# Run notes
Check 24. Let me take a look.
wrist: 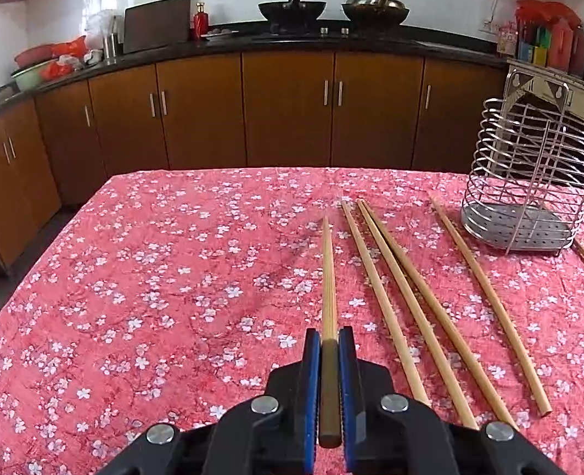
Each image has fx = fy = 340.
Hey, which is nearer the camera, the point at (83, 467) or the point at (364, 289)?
In this photo, of the point at (83, 467) and the point at (364, 289), the one closer to the camera is the point at (83, 467).
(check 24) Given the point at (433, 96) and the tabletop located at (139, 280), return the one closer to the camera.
Between the tabletop located at (139, 280) and the point at (433, 96), the nearer to the camera turns out to be the tabletop located at (139, 280).
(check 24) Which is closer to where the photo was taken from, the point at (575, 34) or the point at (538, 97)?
Between the point at (575, 34) and the point at (538, 97), the lens is nearest to the point at (538, 97).
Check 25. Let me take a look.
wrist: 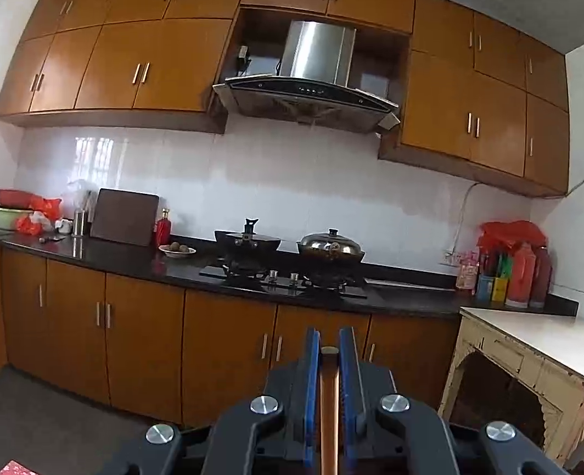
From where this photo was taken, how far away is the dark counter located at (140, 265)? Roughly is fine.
The camera depth at the dark counter located at (140, 265) is 1415 millimeters.
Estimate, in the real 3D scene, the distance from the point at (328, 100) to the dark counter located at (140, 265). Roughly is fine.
The segment joining the point at (328, 100) and the dark counter located at (140, 265) has a length of 1105 millimeters.
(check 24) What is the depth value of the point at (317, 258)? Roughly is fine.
Measured from the camera, the point at (317, 258) is 287 millimeters away.
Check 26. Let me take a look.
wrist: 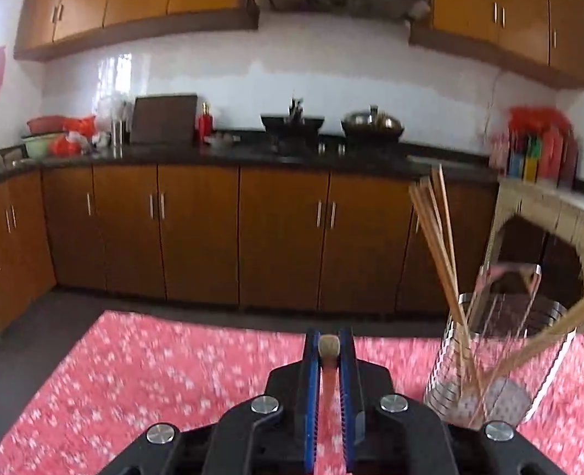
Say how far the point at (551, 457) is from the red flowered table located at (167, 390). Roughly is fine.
The distance from the point at (551, 457) to the red flowered table located at (167, 390) is 435 millimeters.
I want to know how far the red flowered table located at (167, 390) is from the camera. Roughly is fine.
The red flowered table located at (167, 390) lies at roughly 337 millimeters from the camera.
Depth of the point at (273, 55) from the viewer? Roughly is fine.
The point at (273, 55) lies at roughly 1745 millimeters from the camera.
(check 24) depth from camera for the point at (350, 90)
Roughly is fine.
The camera sees the point at (350, 90) at a depth of 1302 millimeters.
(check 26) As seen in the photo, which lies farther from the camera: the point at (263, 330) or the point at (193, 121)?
For the point at (263, 330) versus the point at (193, 121), the deeper object is the point at (193, 121).
